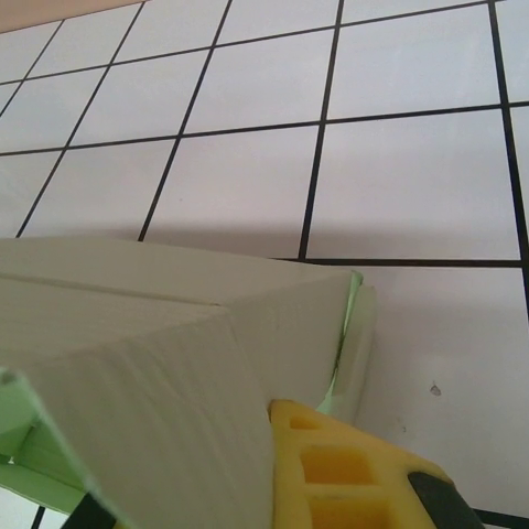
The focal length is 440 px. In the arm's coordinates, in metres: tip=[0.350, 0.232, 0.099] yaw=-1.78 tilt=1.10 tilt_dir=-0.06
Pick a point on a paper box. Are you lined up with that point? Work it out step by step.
Paper box: pixel (131, 363)
Where the gripper would land if lowered straight down: (269, 429)
Gap right in the image ≈ -0.002 m
Gap up in the image ≈ -0.005 m, after correcting for the viewing angle (in raw pixels, the point is above the landing spot)
Image right, in the arm's axes = (cos(yaw), sin(yaw)) = (cos(-1.78), sin(-1.78)) = (-0.208, -0.978)
Image up, in the arm's axes = (-sin(yaw), cos(yaw)) = (0.978, -0.208)
Move = gap right × image right + gap up × image up = -0.002 × (-0.208, -0.978) + (-0.005) × (0.978, -0.208) = (-0.004, 0.003) m
Target = tip + move = (0.350, 0.232) + (-0.004, 0.003) = (0.346, 0.235) m
Distance to move = √((-0.004)² + 0.003²) = 0.005 m
Lined up (within 0.02 m)? 0.005 < 0.02, so yes
